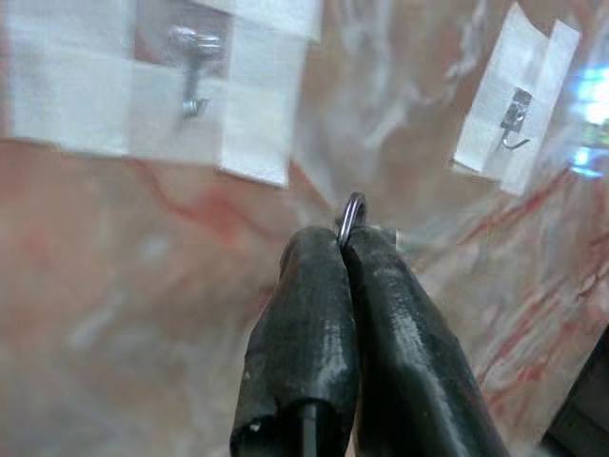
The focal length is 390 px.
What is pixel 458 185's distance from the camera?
0.256 meters

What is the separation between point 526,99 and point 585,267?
0.972 feet

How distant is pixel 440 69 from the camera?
0.686 feet

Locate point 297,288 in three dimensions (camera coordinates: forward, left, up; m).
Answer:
(0.065, 0.001, -0.011)

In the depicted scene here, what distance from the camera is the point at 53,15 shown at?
4.74 inches

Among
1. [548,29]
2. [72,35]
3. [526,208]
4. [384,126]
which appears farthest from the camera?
[526,208]

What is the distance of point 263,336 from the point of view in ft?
0.201

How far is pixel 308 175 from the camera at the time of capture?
0.192 m

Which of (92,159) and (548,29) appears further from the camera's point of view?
(548,29)

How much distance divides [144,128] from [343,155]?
0.317 ft

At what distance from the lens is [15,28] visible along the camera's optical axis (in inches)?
4.62

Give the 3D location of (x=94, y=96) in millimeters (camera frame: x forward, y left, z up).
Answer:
(134, 72, 45)

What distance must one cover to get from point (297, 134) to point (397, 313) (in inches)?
5.20

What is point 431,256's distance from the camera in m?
0.275

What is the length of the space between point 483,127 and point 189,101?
0.619 ft

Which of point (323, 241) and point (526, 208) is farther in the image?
point (526, 208)

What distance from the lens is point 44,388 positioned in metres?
0.165
